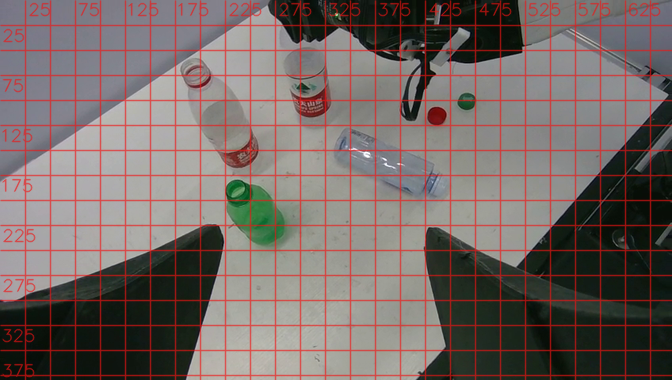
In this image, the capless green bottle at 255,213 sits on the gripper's left.
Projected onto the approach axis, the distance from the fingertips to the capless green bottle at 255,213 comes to 168 mm.
